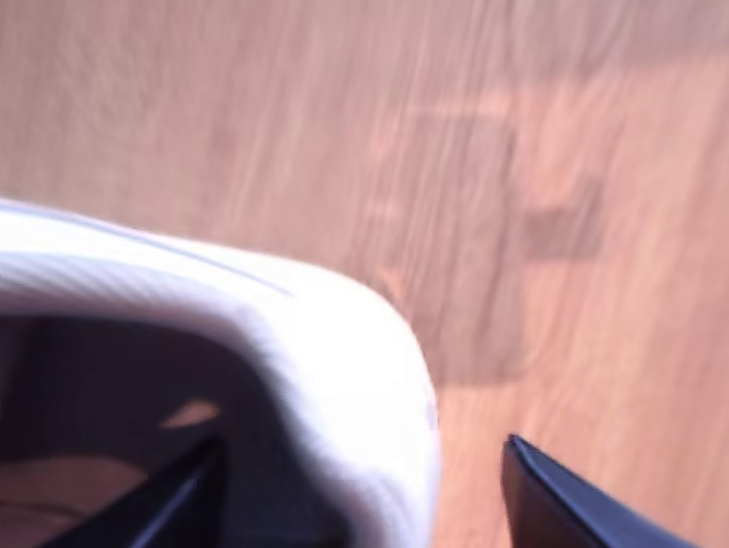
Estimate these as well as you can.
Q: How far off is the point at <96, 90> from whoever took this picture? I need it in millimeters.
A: About 186 mm.
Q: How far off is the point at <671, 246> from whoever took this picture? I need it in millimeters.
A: About 193 mm.
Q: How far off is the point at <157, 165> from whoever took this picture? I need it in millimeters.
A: About 187 mm.
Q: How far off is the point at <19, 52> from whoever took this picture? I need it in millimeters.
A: About 186 mm.
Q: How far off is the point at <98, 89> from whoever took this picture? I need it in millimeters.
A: About 186 mm.
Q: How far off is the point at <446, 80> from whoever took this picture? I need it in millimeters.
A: About 191 mm.
